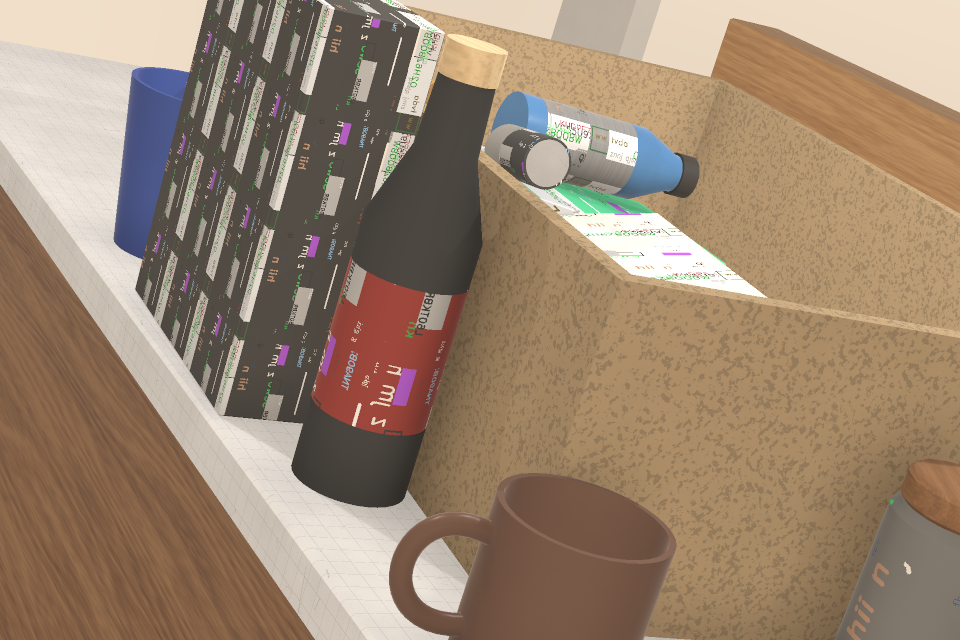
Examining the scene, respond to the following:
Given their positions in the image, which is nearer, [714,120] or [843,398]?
[843,398]

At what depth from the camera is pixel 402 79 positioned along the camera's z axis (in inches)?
36.27

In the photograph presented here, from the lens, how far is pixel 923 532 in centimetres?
82.3

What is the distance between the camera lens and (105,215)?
4.008 ft

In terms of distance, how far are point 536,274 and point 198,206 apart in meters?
0.258

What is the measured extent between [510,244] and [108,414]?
2329 millimetres

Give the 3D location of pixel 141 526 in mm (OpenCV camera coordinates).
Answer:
(-510, 311, 2743)

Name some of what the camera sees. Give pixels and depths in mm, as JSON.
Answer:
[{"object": "mug", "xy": [544, 570], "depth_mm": 730}, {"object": "battery", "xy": [529, 155], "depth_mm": 1123}]

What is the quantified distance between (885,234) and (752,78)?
6.757ft

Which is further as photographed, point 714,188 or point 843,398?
point 714,188

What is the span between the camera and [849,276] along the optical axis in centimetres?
126.3

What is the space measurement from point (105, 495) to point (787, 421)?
210.9cm

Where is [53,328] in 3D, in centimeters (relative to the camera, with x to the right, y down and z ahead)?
(-79.5, 1.6, 339.5)

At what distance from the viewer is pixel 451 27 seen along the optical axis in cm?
134.2

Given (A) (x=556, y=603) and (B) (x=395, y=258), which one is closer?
(A) (x=556, y=603)

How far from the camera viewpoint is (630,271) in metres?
1.014

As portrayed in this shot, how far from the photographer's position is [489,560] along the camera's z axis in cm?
74.9

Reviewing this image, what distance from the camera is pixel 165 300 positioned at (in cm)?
104.8
